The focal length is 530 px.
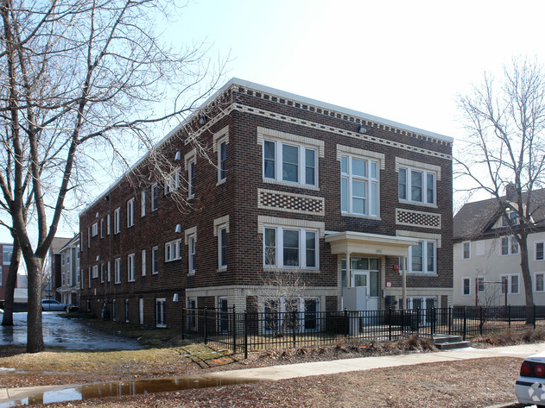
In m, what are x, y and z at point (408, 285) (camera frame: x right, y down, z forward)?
(5.74, 3.44, 22.42)

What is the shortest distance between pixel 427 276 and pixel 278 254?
321 inches

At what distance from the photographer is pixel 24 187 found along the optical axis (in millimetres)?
14180

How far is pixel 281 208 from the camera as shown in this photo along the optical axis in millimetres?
18952

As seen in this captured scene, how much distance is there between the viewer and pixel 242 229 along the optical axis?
1797 centimetres

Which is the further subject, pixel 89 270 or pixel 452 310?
pixel 89 270

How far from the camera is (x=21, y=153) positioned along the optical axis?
1426cm

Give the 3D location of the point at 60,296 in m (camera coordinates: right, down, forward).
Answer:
(-27.65, 12.07, 69.32)

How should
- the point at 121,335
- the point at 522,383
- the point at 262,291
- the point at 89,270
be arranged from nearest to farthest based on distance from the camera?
the point at 522,383 < the point at 262,291 < the point at 121,335 < the point at 89,270

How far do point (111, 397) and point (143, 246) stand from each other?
19094 mm

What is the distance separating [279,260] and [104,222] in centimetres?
2198

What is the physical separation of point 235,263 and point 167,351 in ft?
13.3

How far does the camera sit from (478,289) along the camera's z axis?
141 ft

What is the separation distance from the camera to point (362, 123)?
71.3 ft

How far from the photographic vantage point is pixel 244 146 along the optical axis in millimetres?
18268

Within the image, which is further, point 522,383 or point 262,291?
point 262,291

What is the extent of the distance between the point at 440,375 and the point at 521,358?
4389mm

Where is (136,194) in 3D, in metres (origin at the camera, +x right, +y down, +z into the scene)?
(-7.05, -0.49, 27.39)

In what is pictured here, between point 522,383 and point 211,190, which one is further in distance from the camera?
point 211,190

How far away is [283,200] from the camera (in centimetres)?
1905

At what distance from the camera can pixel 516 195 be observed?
30.2 meters

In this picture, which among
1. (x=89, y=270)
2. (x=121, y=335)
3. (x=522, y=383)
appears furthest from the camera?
(x=89, y=270)

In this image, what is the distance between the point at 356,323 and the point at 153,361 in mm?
7083
